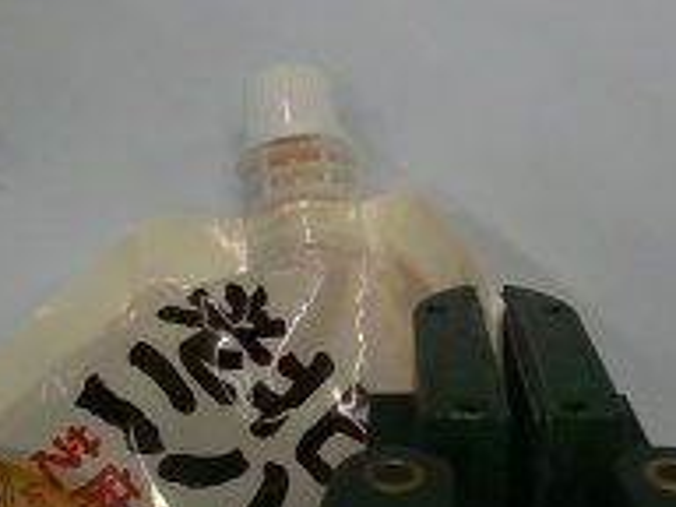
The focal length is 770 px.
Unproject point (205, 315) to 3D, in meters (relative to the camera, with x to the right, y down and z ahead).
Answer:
(-0.021, 0.010, 0.130)

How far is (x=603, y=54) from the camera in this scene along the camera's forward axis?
0.162 metres

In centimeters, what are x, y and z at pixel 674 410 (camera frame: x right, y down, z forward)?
(5.7, 2.6, 12.2)

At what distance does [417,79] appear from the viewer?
16.2 cm

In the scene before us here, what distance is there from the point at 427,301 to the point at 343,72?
78 mm

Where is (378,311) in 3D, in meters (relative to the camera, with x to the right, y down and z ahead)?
(0.007, 0.010, 0.124)

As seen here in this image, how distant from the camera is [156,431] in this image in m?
0.118

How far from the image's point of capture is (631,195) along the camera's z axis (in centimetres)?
14.4

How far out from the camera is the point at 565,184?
0.480 feet

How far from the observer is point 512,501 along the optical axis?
0.082m

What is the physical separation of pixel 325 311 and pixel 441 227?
0.024m

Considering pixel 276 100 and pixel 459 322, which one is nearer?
pixel 459 322

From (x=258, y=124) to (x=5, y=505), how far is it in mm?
73

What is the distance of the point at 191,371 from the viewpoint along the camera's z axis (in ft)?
0.409

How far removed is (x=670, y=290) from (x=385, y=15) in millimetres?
86

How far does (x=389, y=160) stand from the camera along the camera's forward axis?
6.01 inches

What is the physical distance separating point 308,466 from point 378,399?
33mm

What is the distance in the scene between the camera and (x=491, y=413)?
7.6 cm

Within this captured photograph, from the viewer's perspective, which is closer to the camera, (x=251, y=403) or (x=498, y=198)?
(x=251, y=403)

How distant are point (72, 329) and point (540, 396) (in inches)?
3.36

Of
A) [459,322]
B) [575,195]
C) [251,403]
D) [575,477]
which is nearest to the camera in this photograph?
[575,477]

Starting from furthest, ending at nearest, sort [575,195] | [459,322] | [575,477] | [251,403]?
[575,195] → [251,403] → [459,322] → [575,477]

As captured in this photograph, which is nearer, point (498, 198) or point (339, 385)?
point (339, 385)
